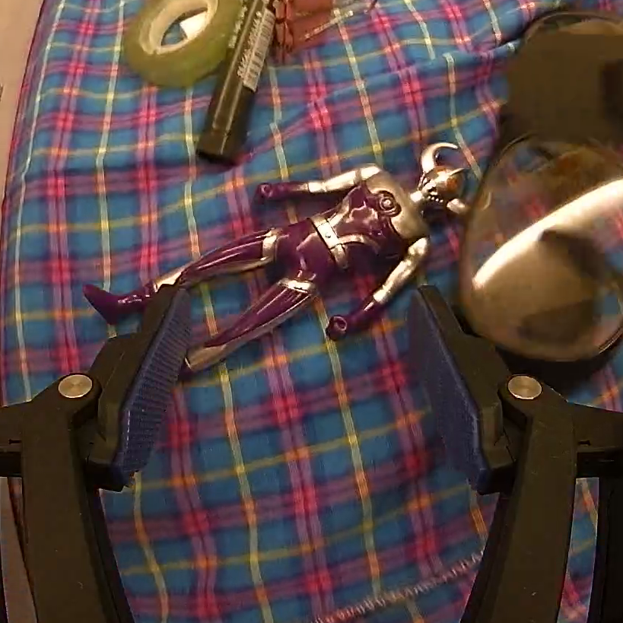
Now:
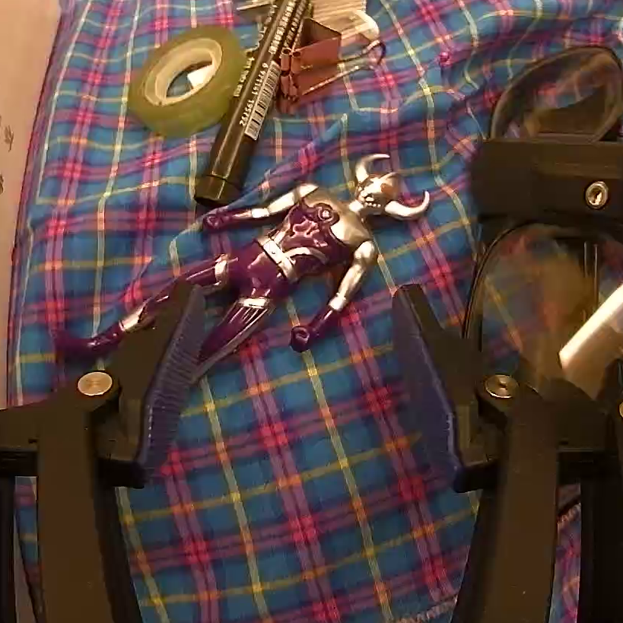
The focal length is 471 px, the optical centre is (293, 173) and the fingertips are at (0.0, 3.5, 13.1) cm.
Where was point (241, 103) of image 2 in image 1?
[237, 53]
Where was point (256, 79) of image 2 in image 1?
[251, 28]
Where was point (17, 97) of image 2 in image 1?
[7, 49]
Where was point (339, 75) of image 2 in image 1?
[334, 21]
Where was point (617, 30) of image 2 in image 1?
out of view
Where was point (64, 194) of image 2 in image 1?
[57, 145]
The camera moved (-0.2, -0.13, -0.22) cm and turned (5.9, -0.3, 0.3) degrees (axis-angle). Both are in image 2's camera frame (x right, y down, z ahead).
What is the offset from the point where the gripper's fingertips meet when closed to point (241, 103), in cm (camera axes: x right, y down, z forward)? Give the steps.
In image 1: (237, 53)
Lens distortion: small
With the camera's turn undone = (237, 53) rotated by (-5.9, 0.3, -0.3) degrees = (240, 104)
Disparity in x = 240 - 241 = -1 px, too small to triangulate
Estimated depth ≈ 15.4 cm
Right of the camera = (x - centre x) × depth / focal length = (241 - 293) × 15.4 / 471 = -1.7 cm
Down from the camera = (y - centre y) × depth / focal length = (103 - 173) × 15.4 / 471 = -2.3 cm
From the fingertips = (right, down, depth) - fingertips = (-1.7, -2.3, 15.4) - (0.0, 3.5, 13.1) = (-1.7, -5.8, 2.3) cm
Is that point where the fingertips would close? no
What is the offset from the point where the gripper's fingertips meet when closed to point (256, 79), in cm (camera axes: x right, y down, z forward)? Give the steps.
In image 1: (251, 28)
Lens distortion: small
With the camera's turn undone = (251, 28) rotated by (-5.9, 0.3, -0.3) degrees = (254, 80)
Disparity in x = 254 - 256 = -2 px, too small to triangulate
Estimated depth ≈ 15.6 cm
Right of the camera = (x - centre x) × depth / focal length = (256 - 293) × 15.6 / 471 = -1.2 cm
Down from the camera = (y - centre y) × depth / focal length = (79 - 173) × 15.6 / 471 = -3.1 cm
From the fingertips = (right, down, depth) - fingertips = (-1.2, -3.1, 15.6) - (0.0, 3.5, 13.1) = (-1.2, -6.6, 2.5) cm
Is that point where the fingertips would close? no
